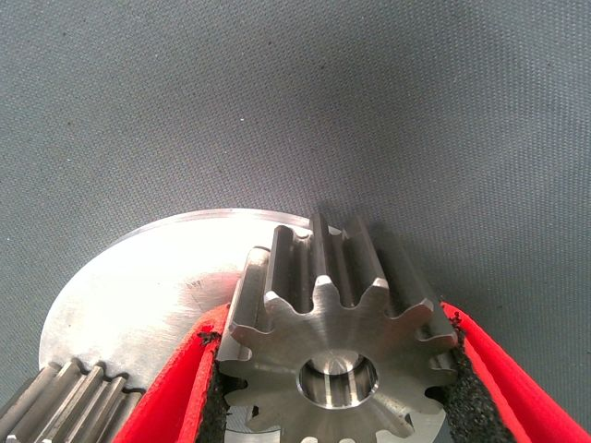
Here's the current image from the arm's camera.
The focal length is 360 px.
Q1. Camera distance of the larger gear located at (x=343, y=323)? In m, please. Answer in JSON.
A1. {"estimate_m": 0.067}

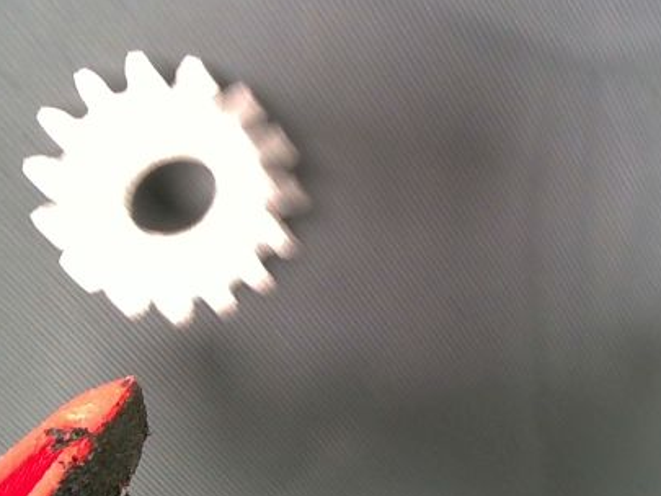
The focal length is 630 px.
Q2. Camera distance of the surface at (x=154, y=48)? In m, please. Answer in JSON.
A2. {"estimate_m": 0.122}

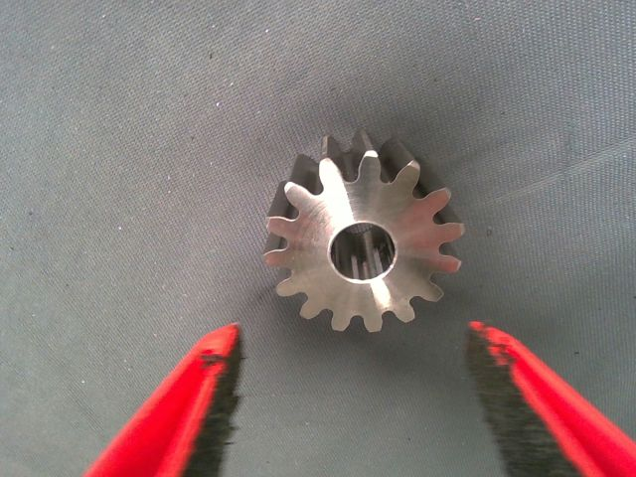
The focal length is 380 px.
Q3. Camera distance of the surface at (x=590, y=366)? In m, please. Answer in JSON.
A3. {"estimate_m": 0.145}

